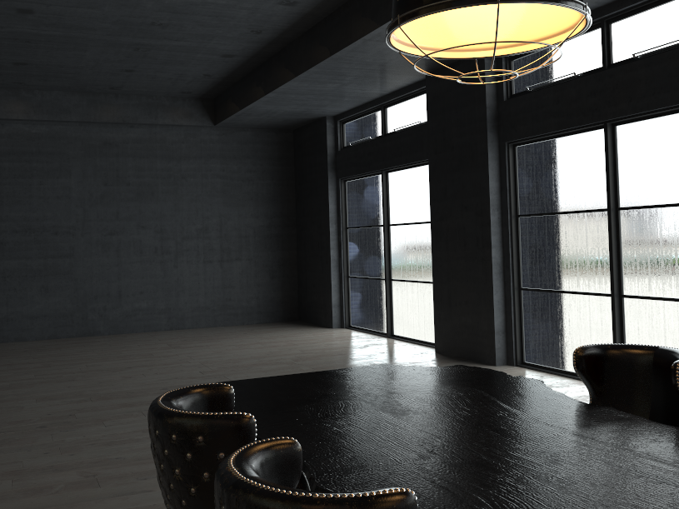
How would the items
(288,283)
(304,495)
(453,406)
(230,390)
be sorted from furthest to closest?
(288,283) > (453,406) > (230,390) > (304,495)

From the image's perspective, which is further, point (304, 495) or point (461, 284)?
point (461, 284)

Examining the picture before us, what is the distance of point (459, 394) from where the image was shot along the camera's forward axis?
297 centimetres

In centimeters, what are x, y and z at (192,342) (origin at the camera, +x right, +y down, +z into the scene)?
(-235, 141, 1186)

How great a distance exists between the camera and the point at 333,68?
31.5 ft

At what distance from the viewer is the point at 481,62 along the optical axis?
8956 mm

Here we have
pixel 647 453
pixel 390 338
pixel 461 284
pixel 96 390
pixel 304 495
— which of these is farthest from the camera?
pixel 390 338

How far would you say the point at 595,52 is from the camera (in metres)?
7.64

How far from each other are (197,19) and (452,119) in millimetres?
3475

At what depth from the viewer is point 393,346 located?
10796mm

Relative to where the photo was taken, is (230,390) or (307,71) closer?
(230,390)

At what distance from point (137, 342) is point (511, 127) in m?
6.94

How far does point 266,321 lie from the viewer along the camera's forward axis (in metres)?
14.5

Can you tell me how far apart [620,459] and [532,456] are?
231 millimetres

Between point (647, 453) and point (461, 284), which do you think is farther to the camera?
point (461, 284)

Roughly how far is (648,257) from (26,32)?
25.5 ft

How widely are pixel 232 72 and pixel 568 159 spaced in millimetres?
5907

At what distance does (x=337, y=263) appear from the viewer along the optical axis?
13304 mm

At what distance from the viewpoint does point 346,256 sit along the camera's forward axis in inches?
521

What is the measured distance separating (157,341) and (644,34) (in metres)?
8.50

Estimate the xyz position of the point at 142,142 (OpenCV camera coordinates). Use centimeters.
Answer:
(-364, -207, 1344)

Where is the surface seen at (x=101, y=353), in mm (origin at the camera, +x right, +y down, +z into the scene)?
(-3528, 1466, 10913)

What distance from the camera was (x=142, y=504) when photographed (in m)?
4.48
